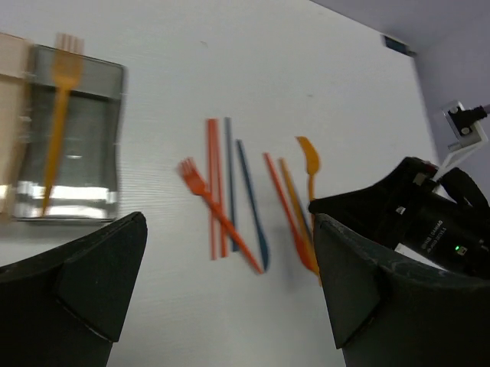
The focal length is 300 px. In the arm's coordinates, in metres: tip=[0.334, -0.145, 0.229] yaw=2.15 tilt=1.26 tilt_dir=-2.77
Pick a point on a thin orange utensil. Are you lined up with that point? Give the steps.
Thin orange utensil: at (187, 170)
Spot straight below the gripper: (126, 253)
Gap right in the image ≈ 0.061 m
Gap up in the image ≈ 0.107 m
Image right, in the arm's axes = (cos(yaw), sin(yaw)) = (cos(2.15), sin(2.15)) = (-0.547, 0.837)
Image up, in the arm's axes = (-sin(yaw), cos(yaw)) = (-0.837, -0.547)
Move = gap right × image right + gap up × image up = 0.061 × (-0.547, 0.837) + 0.107 × (-0.837, -0.547) = (-0.123, -0.007) m
New position = tip + move = (0.334, -0.145) + (-0.123, -0.007) = (0.211, -0.152) m
Distance to move = √((-0.123)² + (-0.007)²) = 0.123 m
Lined up (within 0.02 m)? 0.123 ≥ 0.02, so no
